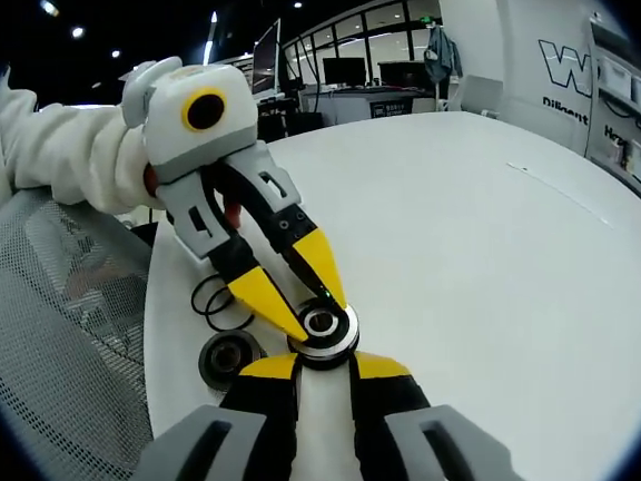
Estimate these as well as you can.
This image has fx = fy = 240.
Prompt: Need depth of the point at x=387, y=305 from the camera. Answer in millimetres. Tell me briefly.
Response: The point at x=387, y=305 lies at roughly 153 millimetres from the camera.

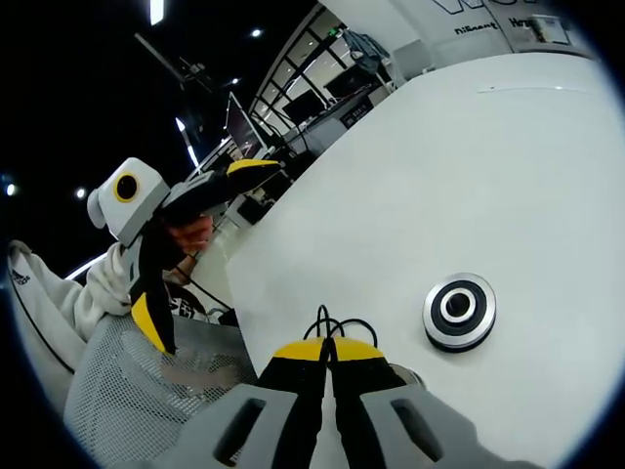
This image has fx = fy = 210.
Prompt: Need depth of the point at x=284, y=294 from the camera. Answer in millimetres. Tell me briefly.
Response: The point at x=284, y=294 lies at roughly 236 millimetres from the camera.

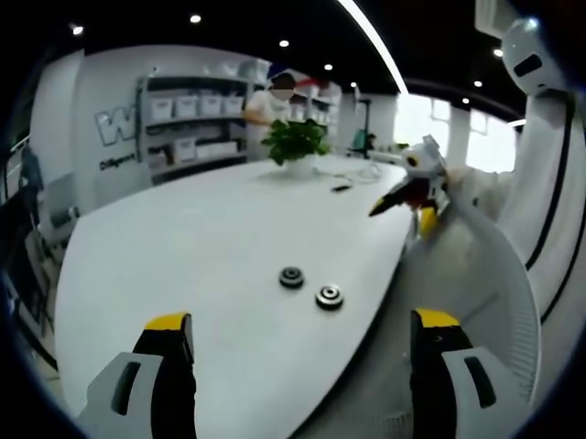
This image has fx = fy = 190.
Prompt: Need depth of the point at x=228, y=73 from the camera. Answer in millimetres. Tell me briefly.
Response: The point at x=228, y=73 lies at roughly 1846 millimetres from the camera.

